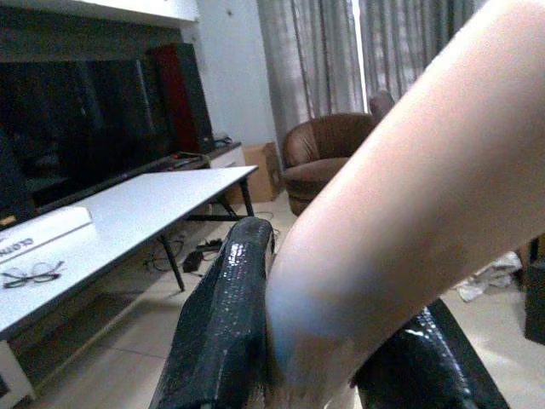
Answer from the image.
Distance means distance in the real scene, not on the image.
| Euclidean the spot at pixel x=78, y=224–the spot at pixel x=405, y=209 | 1.206 meters. |
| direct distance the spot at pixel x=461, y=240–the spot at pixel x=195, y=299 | 0.049 meters. |
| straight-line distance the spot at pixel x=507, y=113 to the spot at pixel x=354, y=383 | 0.054 meters. |
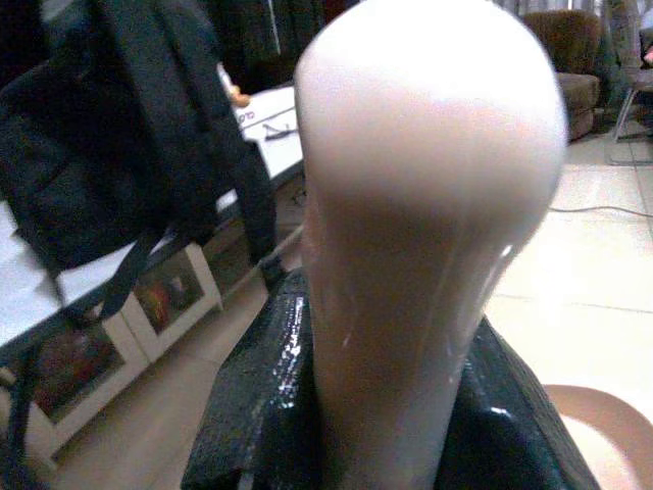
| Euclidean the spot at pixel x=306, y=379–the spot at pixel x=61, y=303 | 0.436 meters. |
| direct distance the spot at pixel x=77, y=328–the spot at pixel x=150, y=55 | 0.275 meters. |
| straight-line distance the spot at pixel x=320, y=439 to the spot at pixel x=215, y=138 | 0.429 meters. |
